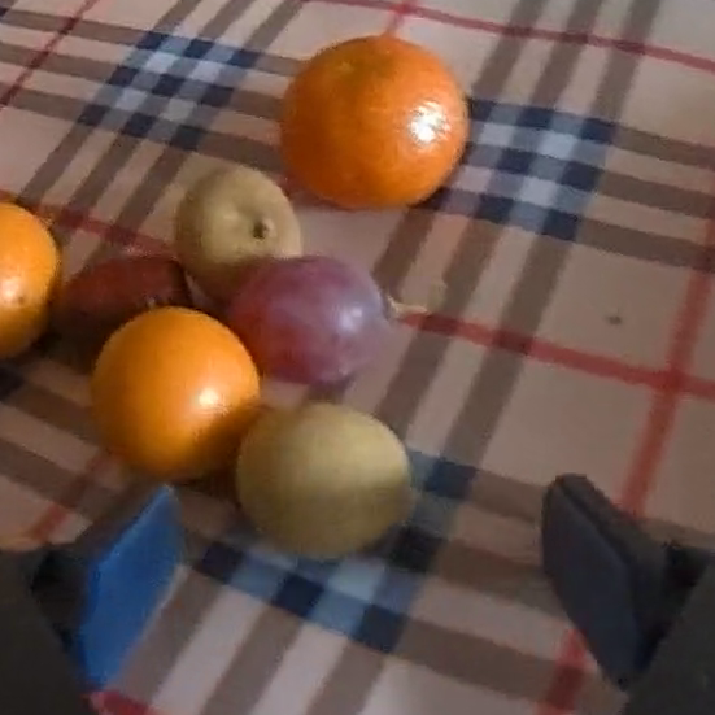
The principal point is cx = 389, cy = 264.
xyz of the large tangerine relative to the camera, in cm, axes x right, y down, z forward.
(0.1, -3.2, 20.6)
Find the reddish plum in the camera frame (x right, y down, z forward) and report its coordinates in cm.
(-1.2, 0.8, 18.1)
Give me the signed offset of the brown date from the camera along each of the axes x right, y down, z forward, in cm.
(-5.1, 0.3, 19.7)
